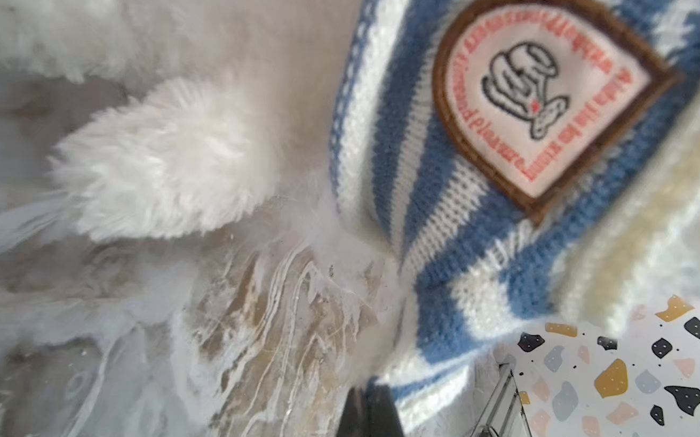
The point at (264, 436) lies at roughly 0.203 m from the camera.
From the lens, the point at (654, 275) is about 0.065 m away.
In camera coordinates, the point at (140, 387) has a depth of 0.161 m.
